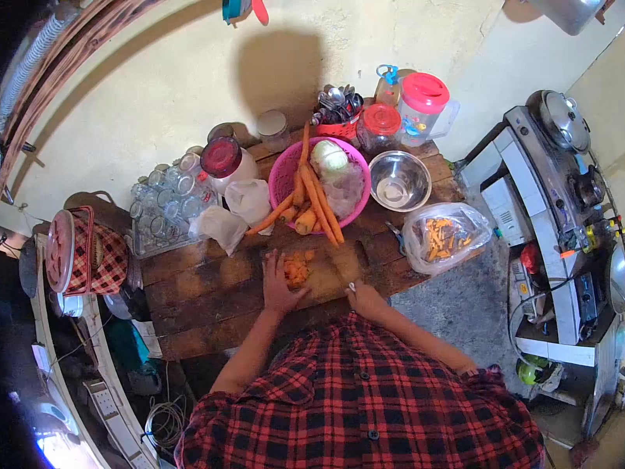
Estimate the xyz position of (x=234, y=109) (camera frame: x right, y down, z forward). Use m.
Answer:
(-0.229, -0.344, 0.585)

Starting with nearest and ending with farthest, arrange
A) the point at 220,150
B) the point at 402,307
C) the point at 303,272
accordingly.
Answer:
1. the point at 220,150
2. the point at 303,272
3. the point at 402,307

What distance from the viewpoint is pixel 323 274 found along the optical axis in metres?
0.614

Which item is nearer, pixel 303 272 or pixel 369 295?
pixel 369 295

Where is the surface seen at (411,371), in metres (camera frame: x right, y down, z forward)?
(0.110, 0.161, 0.229)

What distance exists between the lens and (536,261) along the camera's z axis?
3.573 feet

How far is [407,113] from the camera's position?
0.558 m

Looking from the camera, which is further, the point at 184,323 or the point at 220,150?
the point at 184,323

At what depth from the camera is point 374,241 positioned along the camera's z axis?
2.076 feet

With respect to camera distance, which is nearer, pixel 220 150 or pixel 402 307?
pixel 220 150

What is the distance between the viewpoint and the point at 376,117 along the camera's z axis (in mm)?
576

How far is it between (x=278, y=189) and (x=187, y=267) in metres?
0.382

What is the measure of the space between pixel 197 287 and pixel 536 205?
5.137ft

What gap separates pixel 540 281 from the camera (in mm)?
1056

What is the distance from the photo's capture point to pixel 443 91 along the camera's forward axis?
1.581ft

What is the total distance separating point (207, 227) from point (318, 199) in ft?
0.896

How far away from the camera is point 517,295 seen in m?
1.256

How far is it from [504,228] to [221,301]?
1788 millimetres

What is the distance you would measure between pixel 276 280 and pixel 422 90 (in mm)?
595

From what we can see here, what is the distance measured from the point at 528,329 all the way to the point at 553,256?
734 mm

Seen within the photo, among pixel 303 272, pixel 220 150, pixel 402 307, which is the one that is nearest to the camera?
pixel 220 150

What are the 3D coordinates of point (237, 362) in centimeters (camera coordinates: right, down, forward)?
(-15.4, 24.9, 41.0)

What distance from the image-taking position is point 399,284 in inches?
23.76
